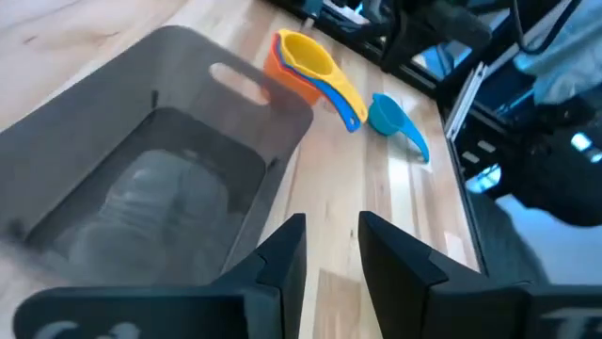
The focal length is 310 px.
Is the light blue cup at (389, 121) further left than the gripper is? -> no
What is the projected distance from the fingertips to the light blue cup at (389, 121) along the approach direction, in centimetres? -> approx. 35.2cm
